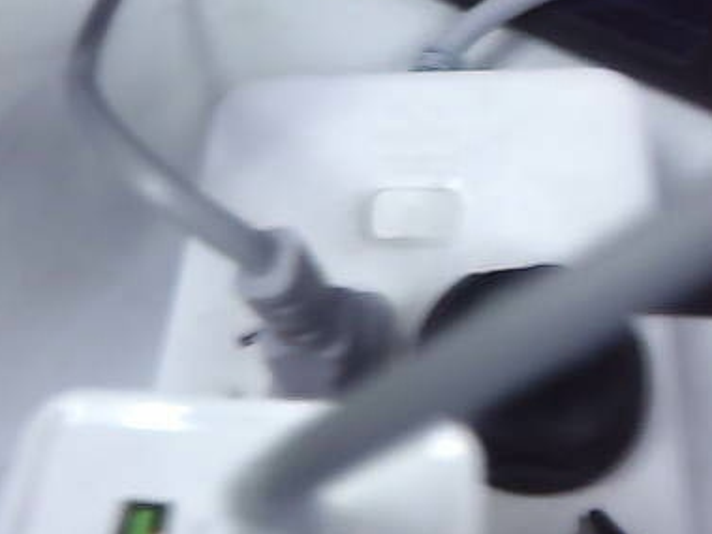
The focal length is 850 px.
pixel <12, 341> depth (from camera):
206 millimeters
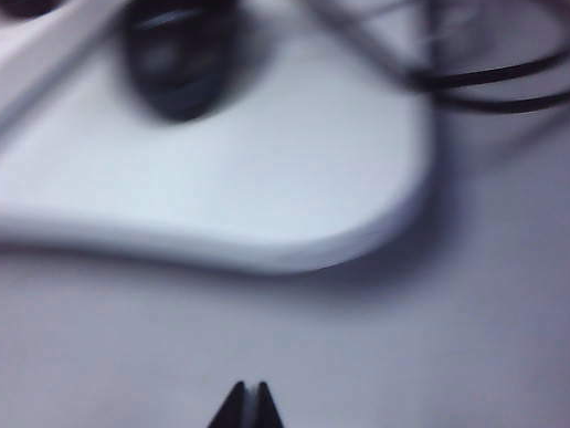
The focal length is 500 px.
pixel <272, 208> depth (from camera):
179 millimeters
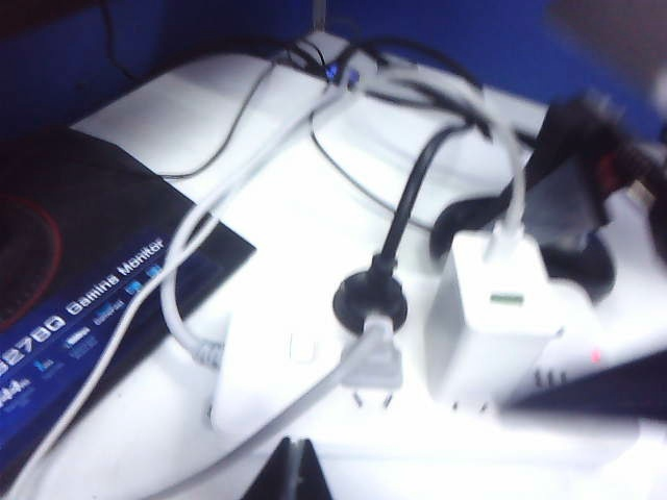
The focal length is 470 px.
the socket @ <266, 365> depth (from camera):
209 millimeters
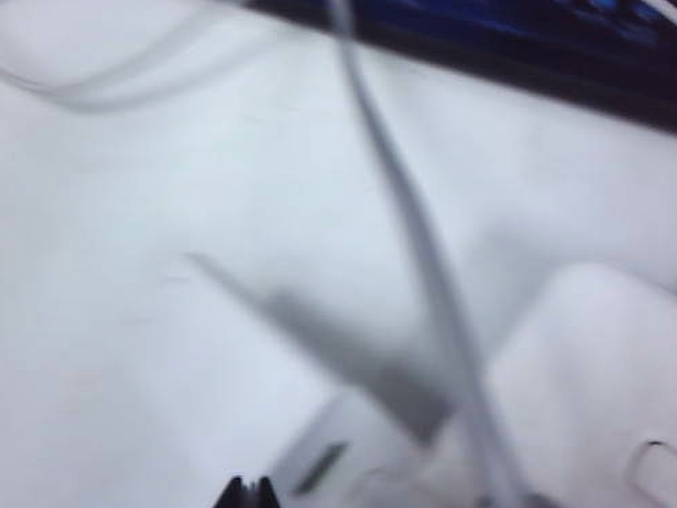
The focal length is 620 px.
the socket @ <627, 373> depth (from camera):
143 millimeters
